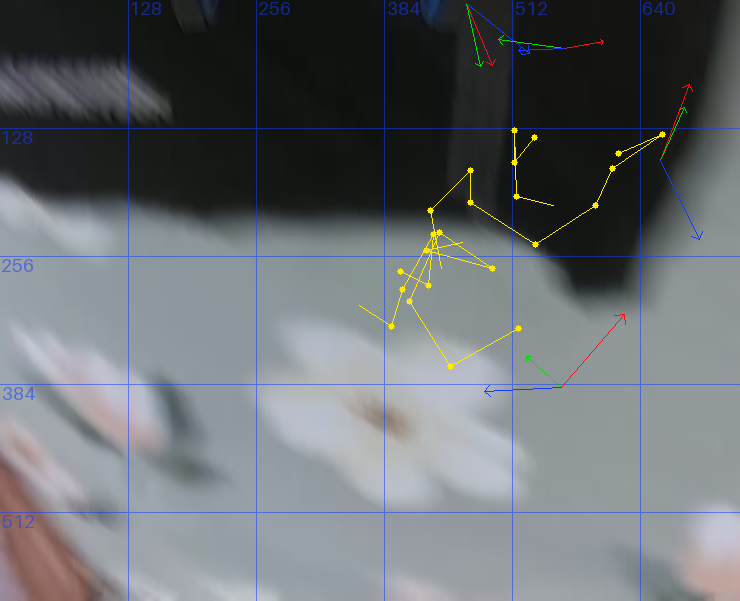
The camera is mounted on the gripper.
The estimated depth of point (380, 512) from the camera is 52.5 centimeters.
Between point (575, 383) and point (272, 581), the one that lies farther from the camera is point (272, 581).
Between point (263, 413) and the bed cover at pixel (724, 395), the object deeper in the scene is point (263, 413).
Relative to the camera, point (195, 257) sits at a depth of 41.4 centimeters.
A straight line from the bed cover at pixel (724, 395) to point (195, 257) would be 33.0 centimeters long.
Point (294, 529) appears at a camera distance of 61.0 centimeters.
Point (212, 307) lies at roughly 44.0 centimeters from the camera.
